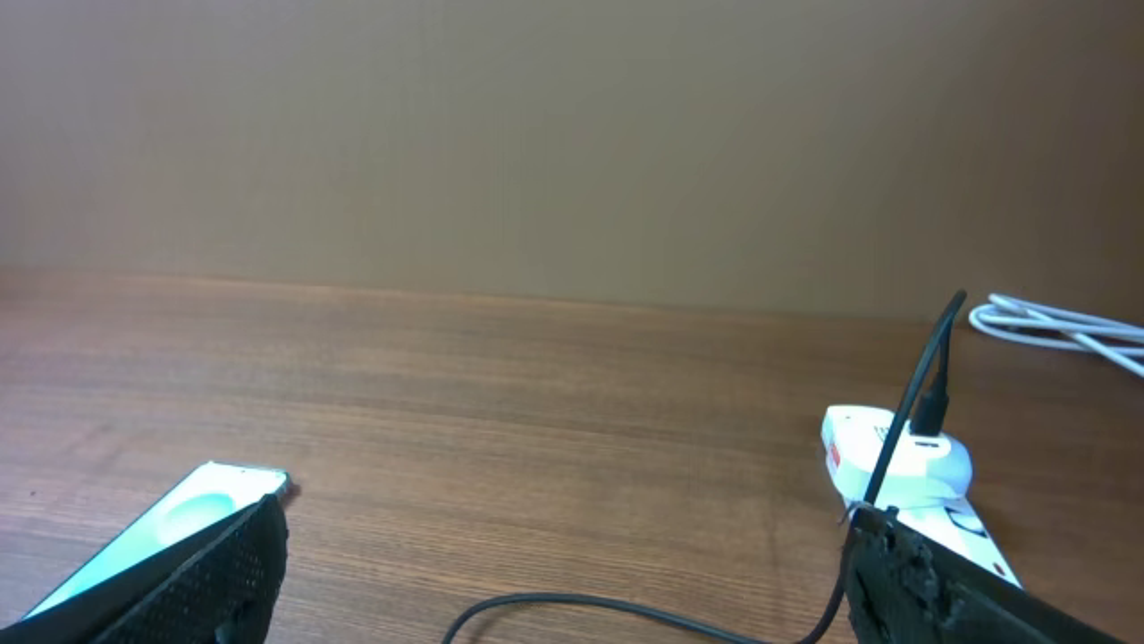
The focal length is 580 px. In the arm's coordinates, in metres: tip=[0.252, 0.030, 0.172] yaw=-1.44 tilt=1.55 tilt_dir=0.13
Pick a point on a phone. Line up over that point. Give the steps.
Phone: pixel (220, 489)
Spot straight below the gripper: below the image
Offset right in the image ≈ -0.217 m
Offset up in the image ≈ 0.206 m
Image right, in the arm's axes = (cos(yaw), sin(yaw)) = (cos(-1.44), sin(-1.44)) = (0.130, -0.991)
Image up, in the arm's axes = (-sin(yaw), cos(yaw)) = (0.991, 0.130)
Move = offset right × image right + offset up × image up = -0.217 × (0.130, -0.991) + 0.206 × (0.991, 0.130) = (0.176, 0.242) m
Goal = tip + move = (0.252, 0.030) + (0.176, 0.242) = (0.428, 0.272) m
Length of the move = √(0.176² + 0.242²) = 0.299 m
Lined up before the move (within 0.02 m)? 0.299 ≥ 0.02, so no
